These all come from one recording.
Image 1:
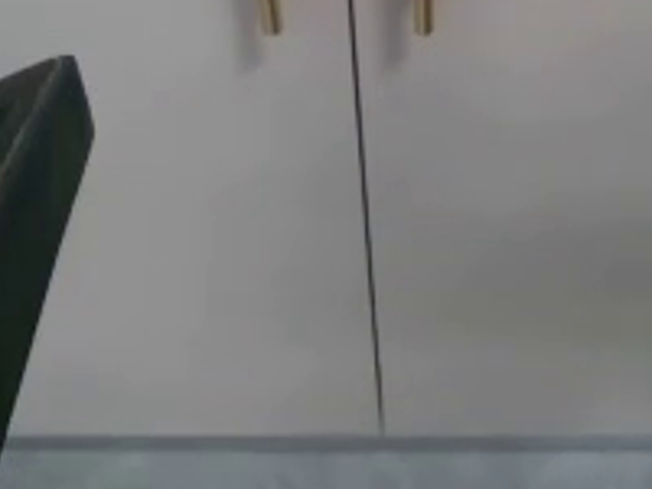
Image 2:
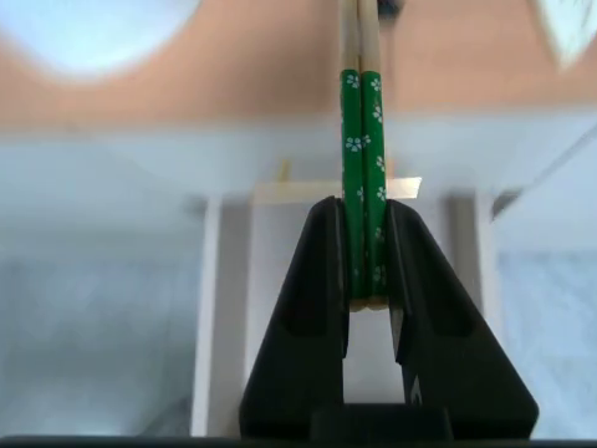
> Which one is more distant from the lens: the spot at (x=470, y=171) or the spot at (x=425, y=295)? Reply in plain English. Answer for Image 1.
It would be the spot at (x=425, y=295).
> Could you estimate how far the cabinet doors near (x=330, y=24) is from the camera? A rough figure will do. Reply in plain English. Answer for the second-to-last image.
Depth: 59 centimeters.
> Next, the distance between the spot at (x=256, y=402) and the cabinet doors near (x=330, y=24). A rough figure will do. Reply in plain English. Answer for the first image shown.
Estimated: 41 centimeters.
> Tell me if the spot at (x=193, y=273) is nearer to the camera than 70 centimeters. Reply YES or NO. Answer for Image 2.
NO
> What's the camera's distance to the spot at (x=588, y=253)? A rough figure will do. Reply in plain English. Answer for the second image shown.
About 91 centimeters.
